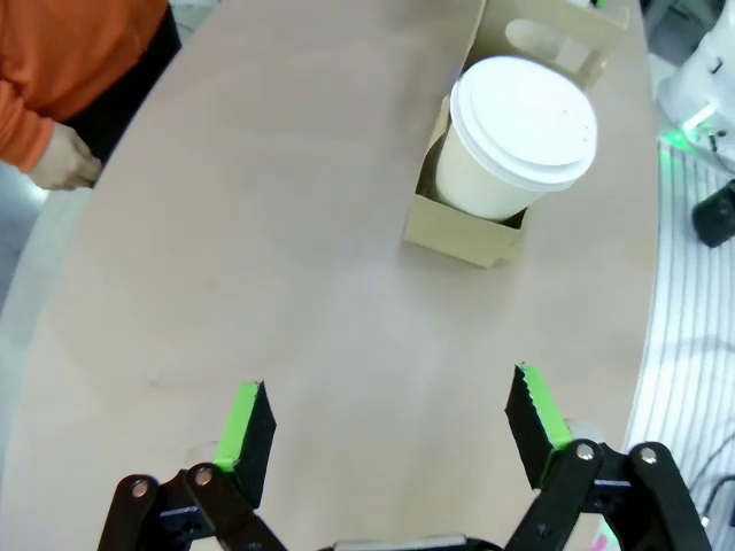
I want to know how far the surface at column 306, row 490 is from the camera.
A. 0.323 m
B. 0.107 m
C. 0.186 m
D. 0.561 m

A.

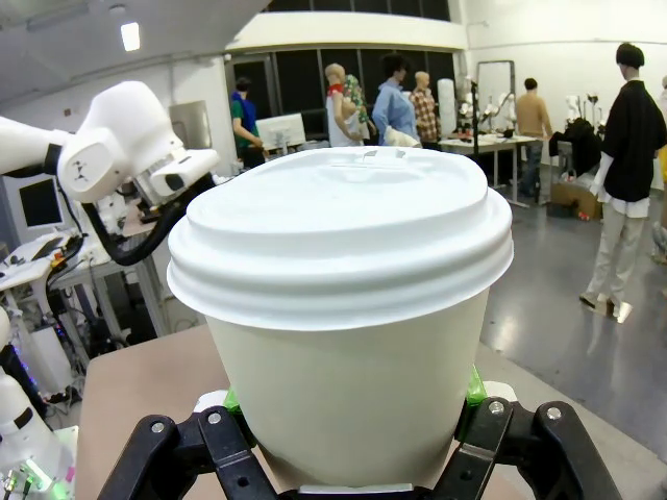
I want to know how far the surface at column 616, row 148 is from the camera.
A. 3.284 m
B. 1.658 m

B.

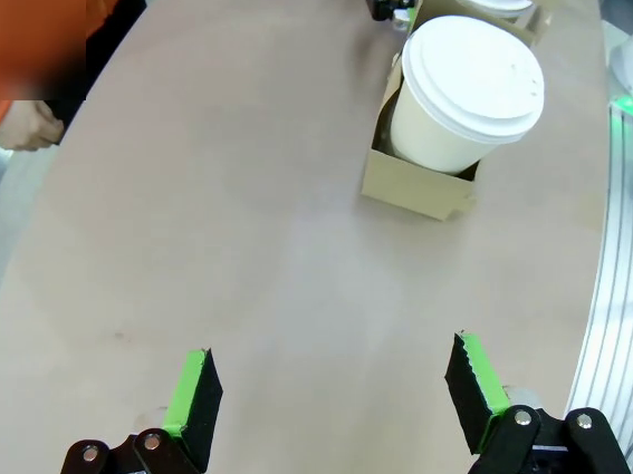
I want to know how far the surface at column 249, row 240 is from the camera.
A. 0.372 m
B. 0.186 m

A.

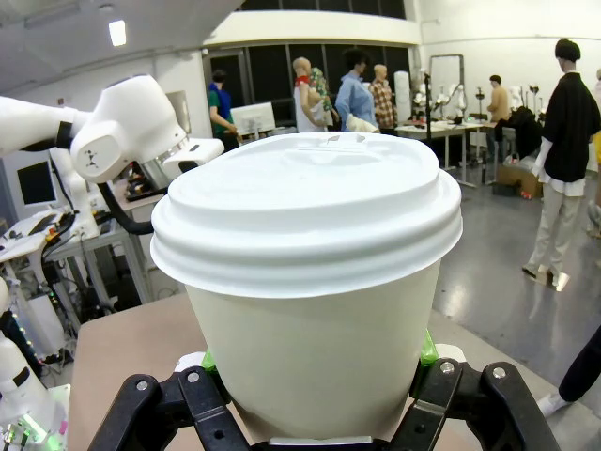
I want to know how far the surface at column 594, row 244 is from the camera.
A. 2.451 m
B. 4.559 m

A.

